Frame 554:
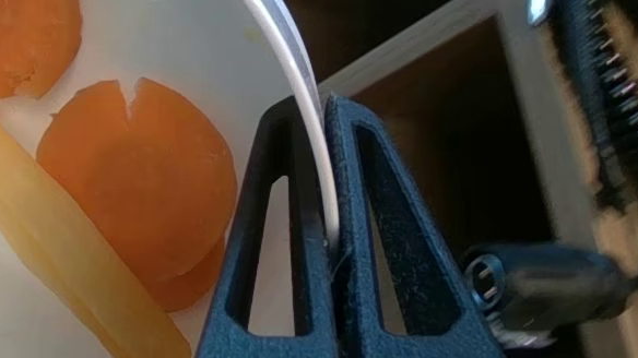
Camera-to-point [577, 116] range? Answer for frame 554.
29.4 cm
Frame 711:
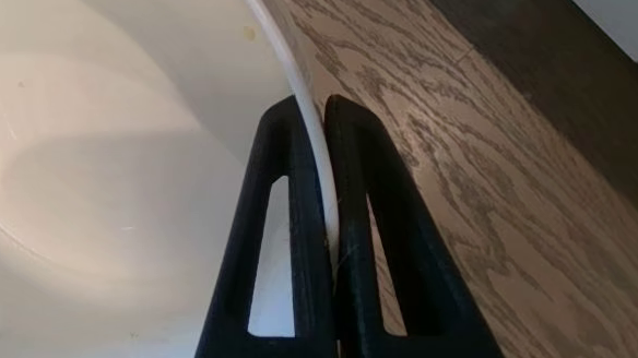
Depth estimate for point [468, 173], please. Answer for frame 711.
66.9 cm
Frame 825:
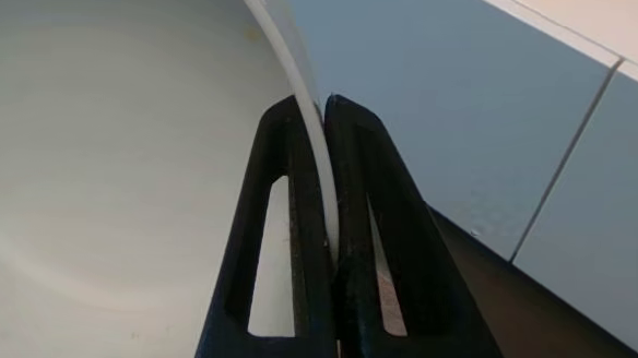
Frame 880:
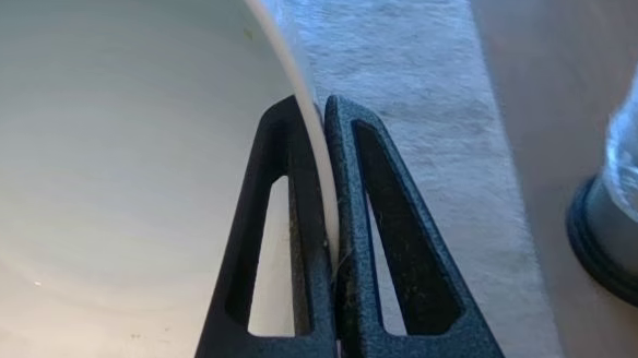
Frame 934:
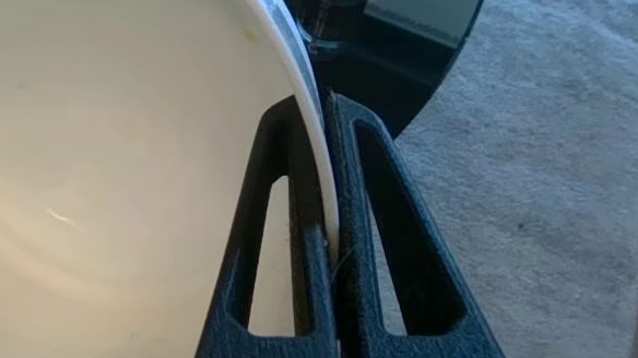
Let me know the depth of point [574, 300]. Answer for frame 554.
24.4 cm
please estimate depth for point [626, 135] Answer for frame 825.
61.9 cm
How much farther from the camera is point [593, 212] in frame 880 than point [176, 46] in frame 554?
83.8 cm
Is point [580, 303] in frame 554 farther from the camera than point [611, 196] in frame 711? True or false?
false
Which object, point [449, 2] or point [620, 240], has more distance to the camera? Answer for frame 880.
point [449, 2]
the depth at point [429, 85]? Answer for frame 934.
57.0 cm
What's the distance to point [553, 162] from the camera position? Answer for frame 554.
30.4 cm
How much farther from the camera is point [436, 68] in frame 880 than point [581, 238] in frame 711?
52.8 cm
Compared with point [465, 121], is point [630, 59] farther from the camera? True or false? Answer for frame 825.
false
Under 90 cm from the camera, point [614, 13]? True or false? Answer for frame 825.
true
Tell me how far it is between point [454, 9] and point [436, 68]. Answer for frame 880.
18.0 cm
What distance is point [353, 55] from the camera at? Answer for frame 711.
66.2 cm
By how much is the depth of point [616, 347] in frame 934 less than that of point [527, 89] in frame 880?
20.5 cm
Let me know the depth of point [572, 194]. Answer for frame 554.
29.6 cm
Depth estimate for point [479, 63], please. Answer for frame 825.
68.2 cm
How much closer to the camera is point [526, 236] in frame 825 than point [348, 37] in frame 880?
46.1 cm
